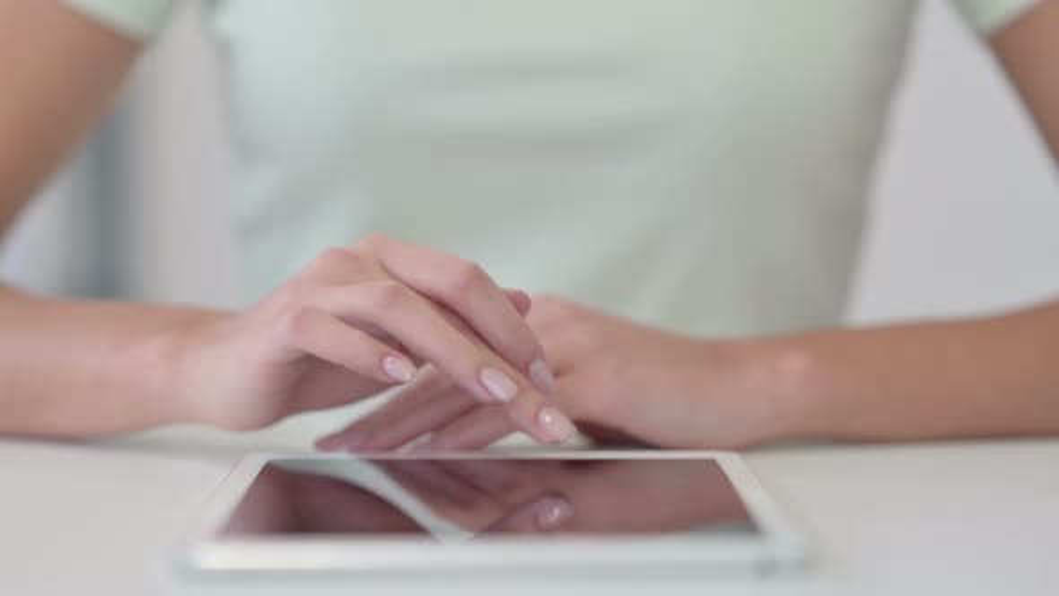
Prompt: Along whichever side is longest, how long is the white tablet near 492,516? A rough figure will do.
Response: I'd guess 23cm.

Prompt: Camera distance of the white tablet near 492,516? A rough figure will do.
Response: Somewhere near 79cm.

